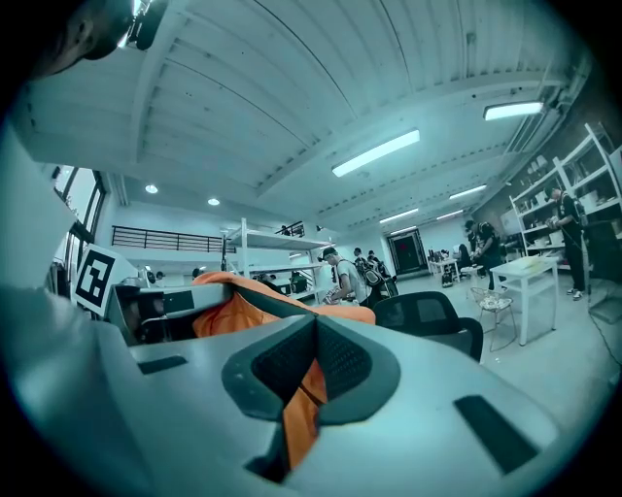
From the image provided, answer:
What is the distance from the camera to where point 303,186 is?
112.29 inches

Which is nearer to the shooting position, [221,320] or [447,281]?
[221,320]

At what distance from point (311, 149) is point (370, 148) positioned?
79.9cm

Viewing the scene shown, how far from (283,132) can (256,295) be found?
2.059 m

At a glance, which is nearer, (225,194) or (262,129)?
(262,129)

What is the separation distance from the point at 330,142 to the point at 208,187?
210.4 centimetres

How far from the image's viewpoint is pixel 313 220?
3.970m

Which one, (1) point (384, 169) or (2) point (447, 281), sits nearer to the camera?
(1) point (384, 169)

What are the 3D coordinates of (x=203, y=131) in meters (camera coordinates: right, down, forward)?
(-1.330, -1.355, 1.233)

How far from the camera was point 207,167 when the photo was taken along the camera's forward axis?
179.7cm

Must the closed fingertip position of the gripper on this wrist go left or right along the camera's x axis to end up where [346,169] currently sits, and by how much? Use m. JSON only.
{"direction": "right", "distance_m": 0.444}

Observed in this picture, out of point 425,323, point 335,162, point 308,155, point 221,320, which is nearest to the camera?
point 221,320

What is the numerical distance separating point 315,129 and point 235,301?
2.101 meters

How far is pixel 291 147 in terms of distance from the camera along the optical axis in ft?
5.967

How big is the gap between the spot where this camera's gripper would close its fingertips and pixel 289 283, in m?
2.092

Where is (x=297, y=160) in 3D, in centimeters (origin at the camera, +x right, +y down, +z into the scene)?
(-25.2, -123.7, 197.3)

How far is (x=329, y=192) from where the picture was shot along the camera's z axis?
126.09 inches

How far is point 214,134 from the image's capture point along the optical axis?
1.330 metres

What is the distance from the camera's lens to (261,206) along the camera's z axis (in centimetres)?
285.2

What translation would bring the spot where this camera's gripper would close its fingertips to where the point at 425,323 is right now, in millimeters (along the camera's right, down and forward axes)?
(436, 256, 345)

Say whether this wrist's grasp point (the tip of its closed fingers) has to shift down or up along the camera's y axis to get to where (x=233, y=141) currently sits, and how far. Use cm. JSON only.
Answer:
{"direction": "up", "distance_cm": 138.7}

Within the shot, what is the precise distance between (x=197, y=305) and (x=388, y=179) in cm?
359.0

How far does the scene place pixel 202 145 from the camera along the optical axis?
4.631ft

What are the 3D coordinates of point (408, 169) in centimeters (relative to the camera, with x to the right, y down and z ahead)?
(194.8, -157.4, 255.7)

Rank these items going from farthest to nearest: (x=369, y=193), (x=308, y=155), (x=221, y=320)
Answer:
(x=369, y=193) > (x=308, y=155) > (x=221, y=320)

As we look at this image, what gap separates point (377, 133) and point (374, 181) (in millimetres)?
1332

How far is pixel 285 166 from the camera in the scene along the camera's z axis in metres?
2.119
